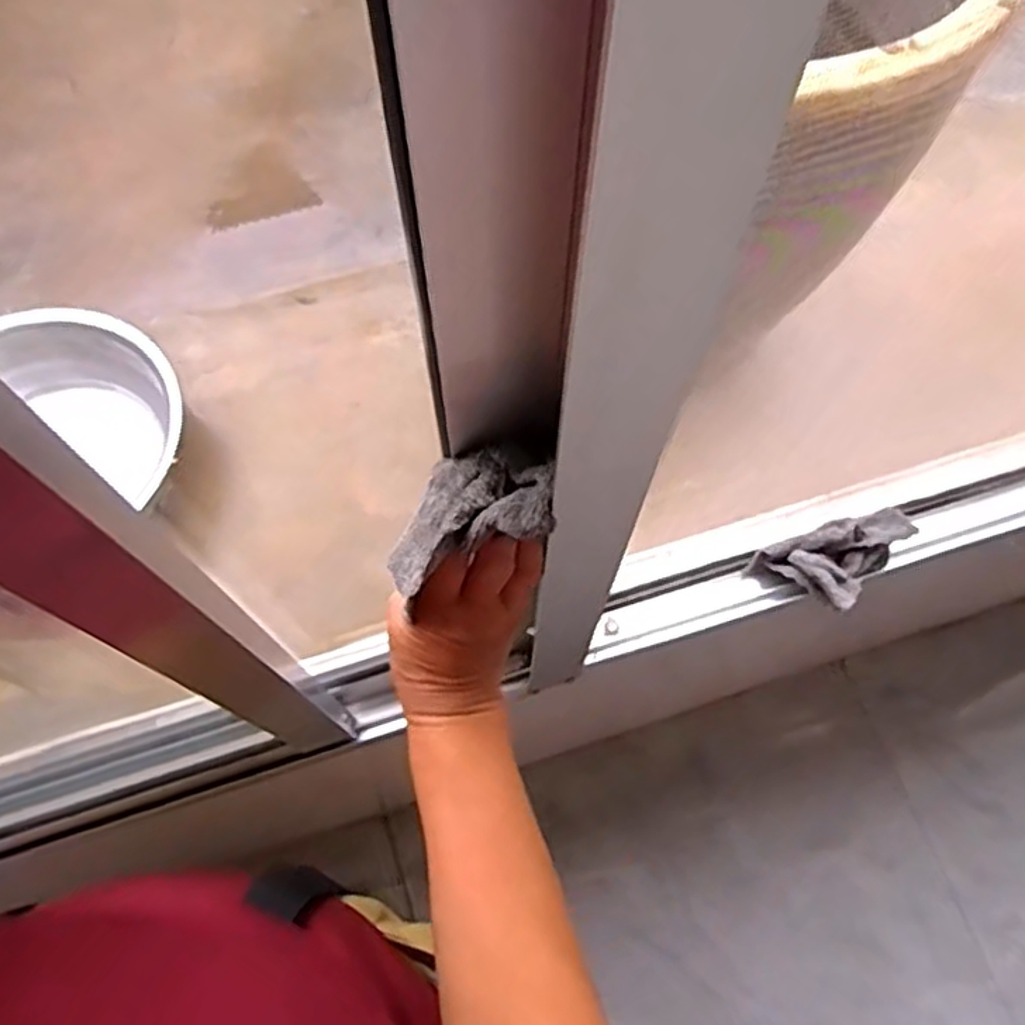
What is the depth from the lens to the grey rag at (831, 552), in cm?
83.0
